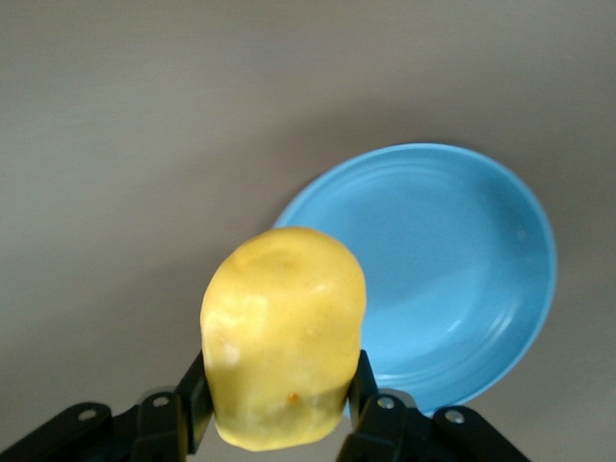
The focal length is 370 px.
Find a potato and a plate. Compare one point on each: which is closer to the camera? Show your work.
Potato: at (283, 308), depth ≈ 12.1 cm
Plate: at (449, 238), depth ≈ 25.9 cm
Depths: 12.1 < 25.9
Answer: potato
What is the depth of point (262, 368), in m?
0.123
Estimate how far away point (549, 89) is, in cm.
23.9
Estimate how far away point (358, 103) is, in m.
0.234
